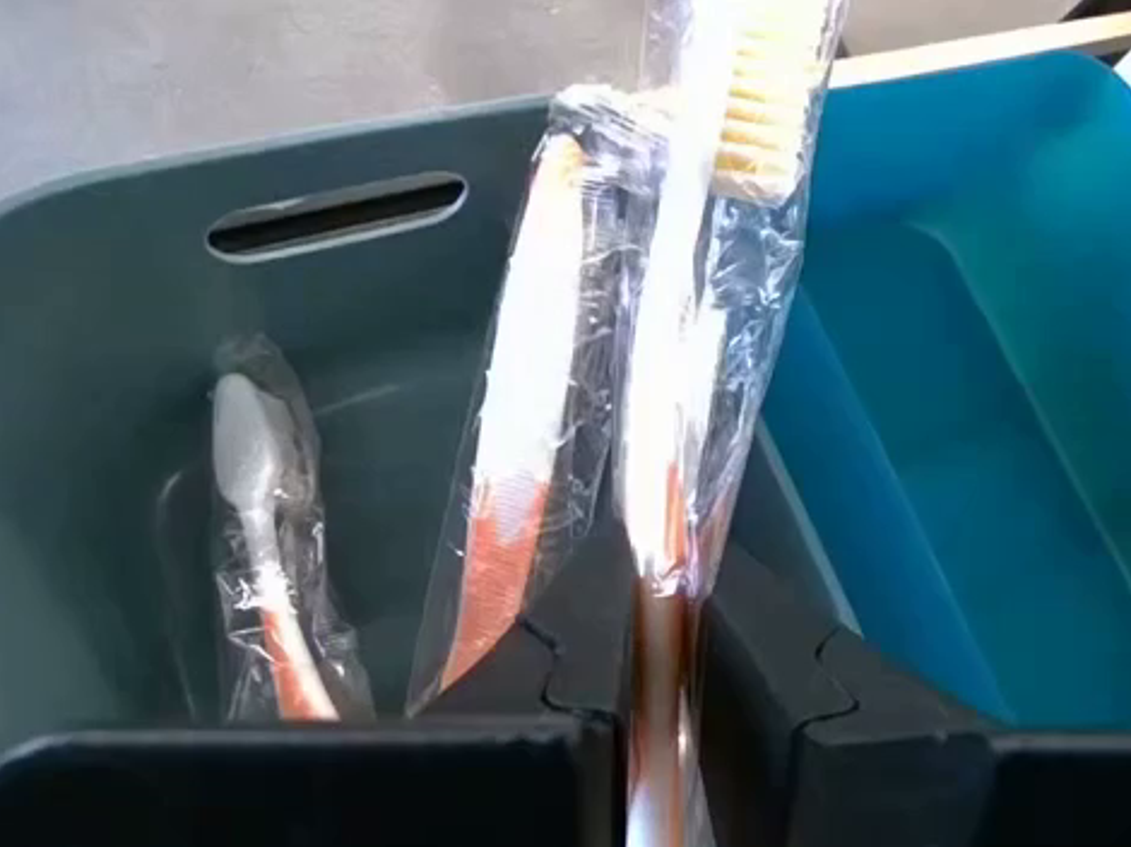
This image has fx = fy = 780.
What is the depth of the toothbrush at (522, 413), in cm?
11.9
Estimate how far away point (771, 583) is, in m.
0.08
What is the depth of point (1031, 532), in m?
0.23
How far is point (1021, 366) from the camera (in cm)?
24.9
